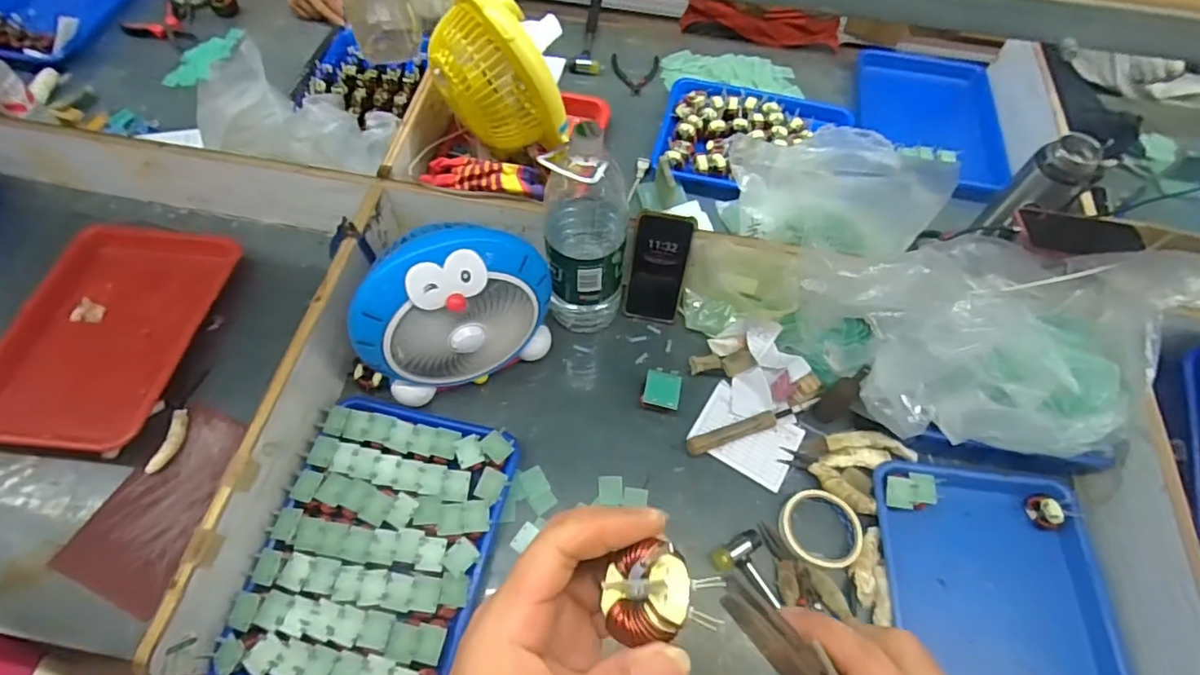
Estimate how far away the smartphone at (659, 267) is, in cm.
81.6
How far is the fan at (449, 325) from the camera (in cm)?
72.5
